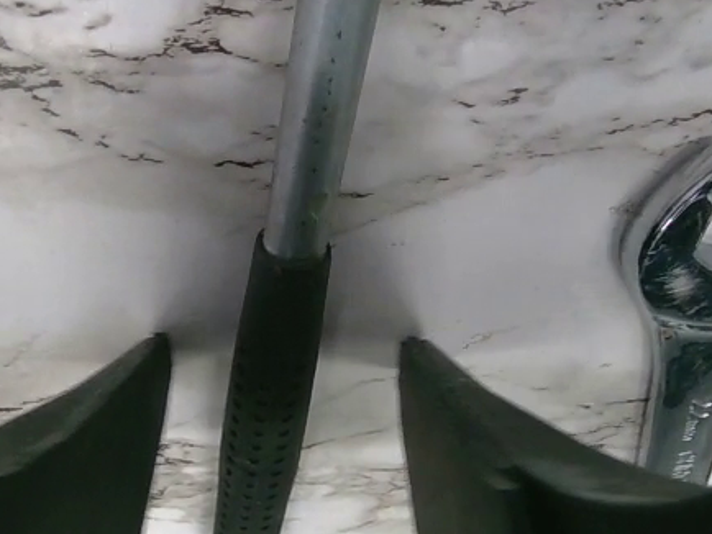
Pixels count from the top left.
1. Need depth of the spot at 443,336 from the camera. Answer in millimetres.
150 mm
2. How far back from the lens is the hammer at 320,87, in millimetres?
102 mm
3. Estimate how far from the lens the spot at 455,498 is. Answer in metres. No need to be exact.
0.09 m
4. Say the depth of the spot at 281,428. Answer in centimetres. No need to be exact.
15 cm
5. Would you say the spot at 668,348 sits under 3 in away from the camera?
nope
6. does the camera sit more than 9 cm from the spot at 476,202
yep
